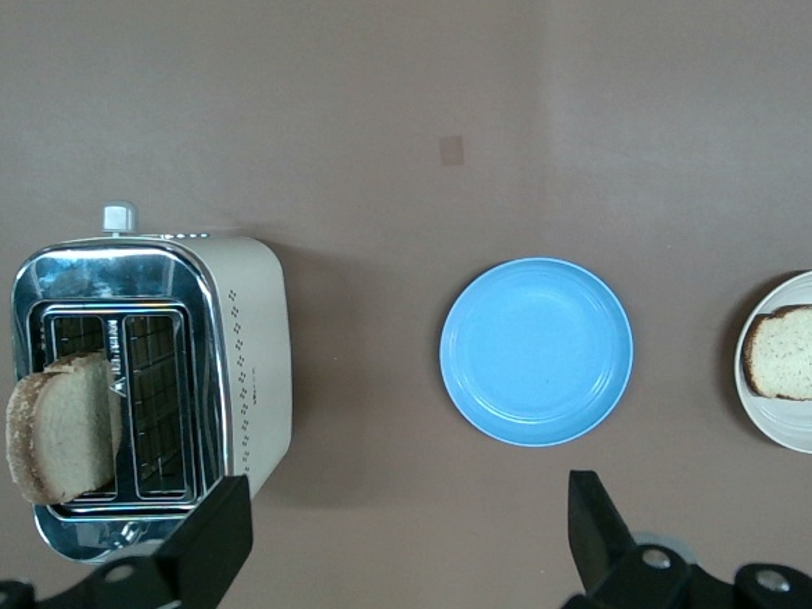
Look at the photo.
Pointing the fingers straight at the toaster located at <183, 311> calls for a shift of 18.1 centimetres to the left and 2.2 centimetres up.
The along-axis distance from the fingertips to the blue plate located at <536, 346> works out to 39.9 centimetres.
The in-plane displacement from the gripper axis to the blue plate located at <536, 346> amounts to 10.3 centimetres to the right and 4.0 centimetres down.
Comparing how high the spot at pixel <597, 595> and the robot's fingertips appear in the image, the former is lower.
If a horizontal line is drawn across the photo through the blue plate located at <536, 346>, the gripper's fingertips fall below it.
